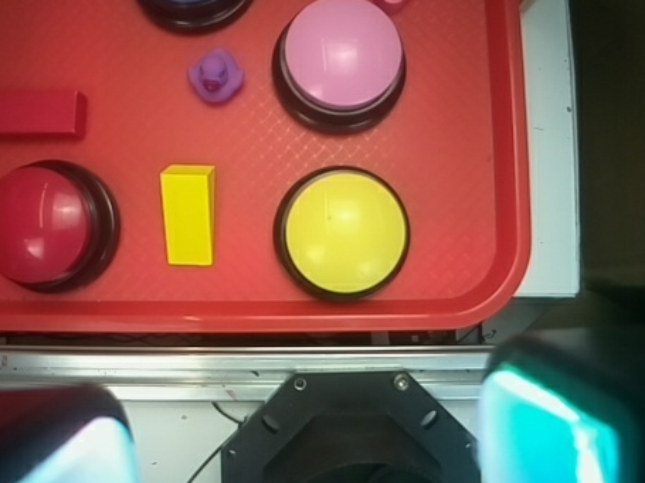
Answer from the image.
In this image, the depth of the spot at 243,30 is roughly 12.9 in.
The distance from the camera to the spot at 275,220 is 12.3 in.
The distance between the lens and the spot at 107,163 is 12.5 in.
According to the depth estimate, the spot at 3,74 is 12.5 in from the camera.
